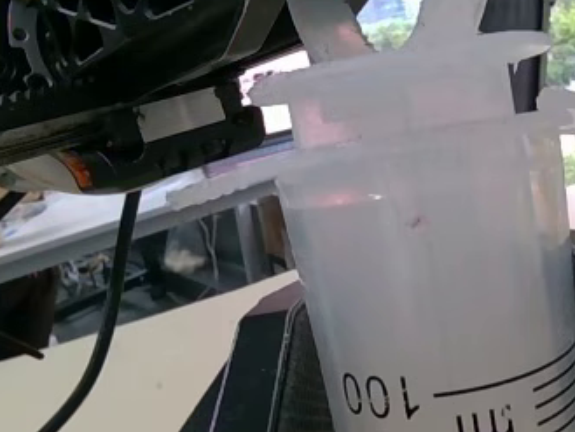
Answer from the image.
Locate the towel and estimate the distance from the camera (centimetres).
No towel in this image.
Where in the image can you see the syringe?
column 444, row 355
